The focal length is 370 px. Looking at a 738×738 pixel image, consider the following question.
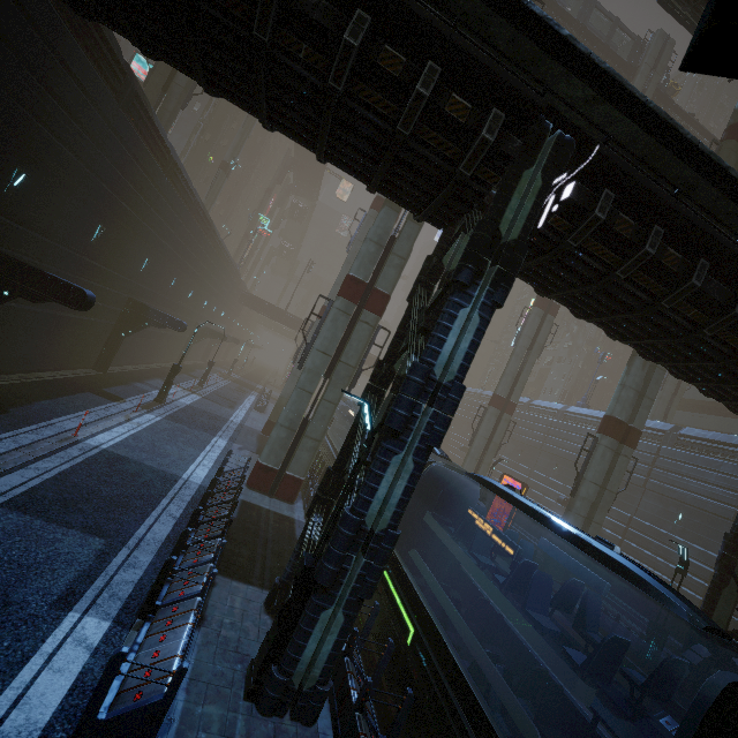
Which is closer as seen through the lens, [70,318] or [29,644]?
[29,644]

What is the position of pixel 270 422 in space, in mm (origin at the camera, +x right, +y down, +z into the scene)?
(-6913, 3760, 25875)

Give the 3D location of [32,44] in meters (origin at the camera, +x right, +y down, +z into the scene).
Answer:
(-9.44, -9.11, 10.36)

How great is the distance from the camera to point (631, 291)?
26.6 ft

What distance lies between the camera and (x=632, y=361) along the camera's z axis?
19.9 m

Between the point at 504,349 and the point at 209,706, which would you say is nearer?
the point at 209,706

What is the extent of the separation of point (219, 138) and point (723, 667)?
63.4m

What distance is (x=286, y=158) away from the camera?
6544 centimetres

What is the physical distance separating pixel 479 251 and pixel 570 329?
69.2m

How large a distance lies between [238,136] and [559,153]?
143 feet

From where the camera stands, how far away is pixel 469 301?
6945mm

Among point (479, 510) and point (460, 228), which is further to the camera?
point (479, 510)

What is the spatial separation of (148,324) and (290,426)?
13.9 meters

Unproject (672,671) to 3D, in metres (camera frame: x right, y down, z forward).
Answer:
(4.51, 4.49, 5.48)

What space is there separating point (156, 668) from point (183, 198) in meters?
27.6

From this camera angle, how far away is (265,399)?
3647 centimetres

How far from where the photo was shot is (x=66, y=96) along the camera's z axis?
12133mm

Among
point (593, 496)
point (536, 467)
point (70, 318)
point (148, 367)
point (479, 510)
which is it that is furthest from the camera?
point (536, 467)

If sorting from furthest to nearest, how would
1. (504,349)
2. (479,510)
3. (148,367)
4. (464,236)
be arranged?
(504,349)
(148,367)
(479,510)
(464,236)

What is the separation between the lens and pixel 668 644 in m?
21.7

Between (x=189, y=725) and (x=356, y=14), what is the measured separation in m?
11.4

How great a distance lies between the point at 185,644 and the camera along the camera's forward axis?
6137 millimetres

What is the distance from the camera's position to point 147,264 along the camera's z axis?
2328 centimetres
